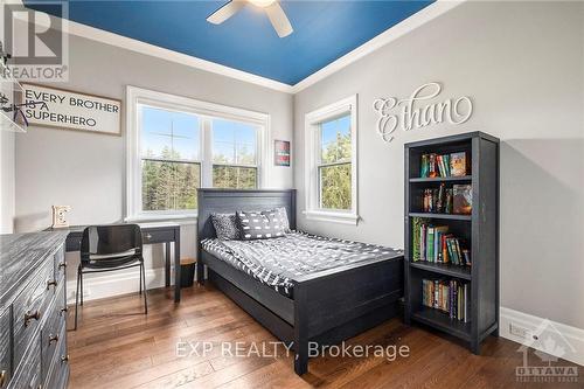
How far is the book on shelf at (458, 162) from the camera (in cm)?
207.2
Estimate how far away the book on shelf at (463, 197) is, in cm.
208.2
